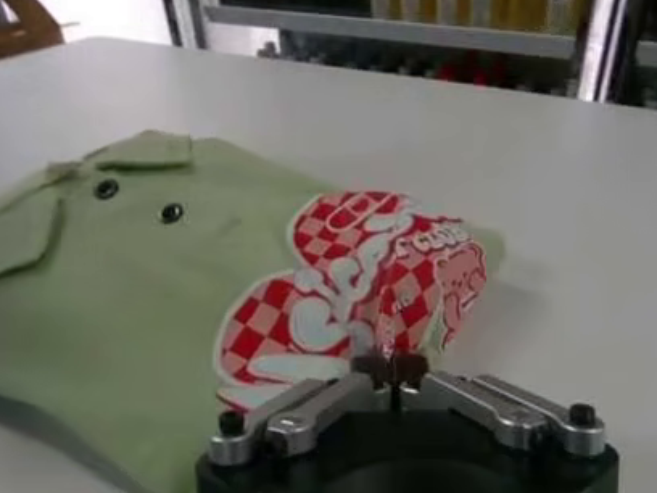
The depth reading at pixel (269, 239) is 32 cm.
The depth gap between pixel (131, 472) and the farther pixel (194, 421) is 4 cm.
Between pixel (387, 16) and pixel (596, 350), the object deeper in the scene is pixel (387, 16).
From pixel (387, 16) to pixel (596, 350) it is 101 cm.
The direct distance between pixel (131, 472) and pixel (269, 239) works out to 15 cm.
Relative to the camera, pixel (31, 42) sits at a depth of 245 cm.
